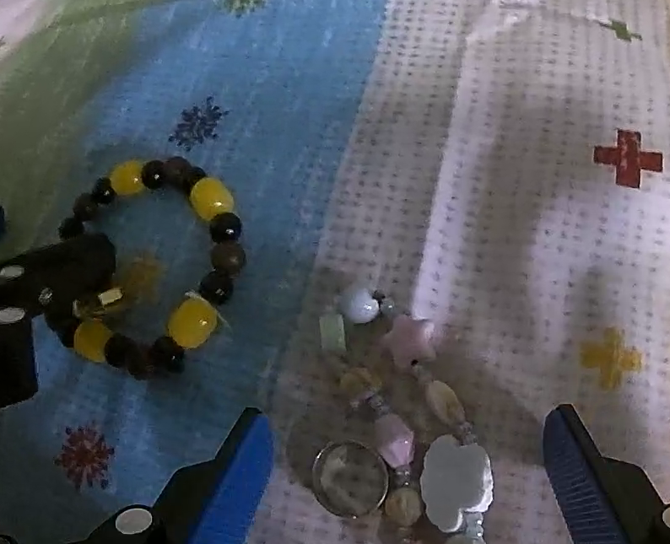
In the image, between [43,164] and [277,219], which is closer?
[277,219]

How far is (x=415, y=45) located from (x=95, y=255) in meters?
0.12

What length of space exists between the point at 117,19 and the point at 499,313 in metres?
0.22

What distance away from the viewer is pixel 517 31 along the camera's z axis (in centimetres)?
15.7

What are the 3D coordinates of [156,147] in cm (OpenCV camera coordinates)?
(-6.6, -4.5, 17.8)

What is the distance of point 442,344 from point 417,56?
0.10m

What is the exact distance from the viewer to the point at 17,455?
0.14 m

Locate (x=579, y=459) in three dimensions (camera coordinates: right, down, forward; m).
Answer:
(0.046, 0.036, 0.087)

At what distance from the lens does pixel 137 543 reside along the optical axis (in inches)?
2.78

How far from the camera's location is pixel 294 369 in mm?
135

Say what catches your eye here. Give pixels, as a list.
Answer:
- yellow-and-dark bracelet (157,270)
- pastel bracelet (410,460)

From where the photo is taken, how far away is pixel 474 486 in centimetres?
10.8

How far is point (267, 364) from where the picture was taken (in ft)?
0.45

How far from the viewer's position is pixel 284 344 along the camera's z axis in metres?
0.14

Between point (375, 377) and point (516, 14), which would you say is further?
point (516, 14)

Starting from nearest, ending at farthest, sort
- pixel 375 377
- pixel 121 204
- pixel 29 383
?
pixel 29 383 < pixel 375 377 < pixel 121 204

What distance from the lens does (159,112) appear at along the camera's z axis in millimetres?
184

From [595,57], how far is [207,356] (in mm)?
154
